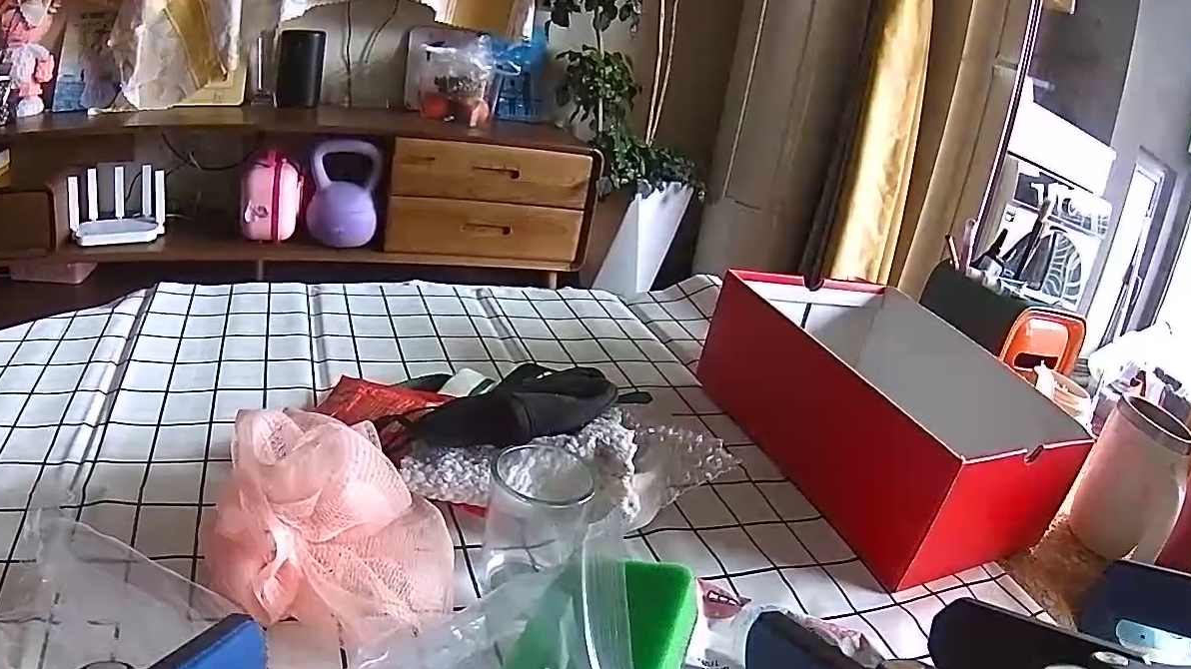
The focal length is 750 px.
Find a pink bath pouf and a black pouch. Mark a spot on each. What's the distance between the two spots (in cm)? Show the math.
Pink bath pouf: pixel (324, 535), depth ≈ 32.9 cm
Black pouch: pixel (526, 400), depth ≈ 36.6 cm
Gap across the image ≈ 11.1 cm
Depth gap = 36.6 − 32.9 = 3.7 cm
Total distance = √(gap across the image² + depth gap²) = √(11.1² + 3.7²) = 11.7 cm
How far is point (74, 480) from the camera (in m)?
0.416
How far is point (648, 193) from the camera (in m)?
1.828
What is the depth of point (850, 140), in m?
1.652
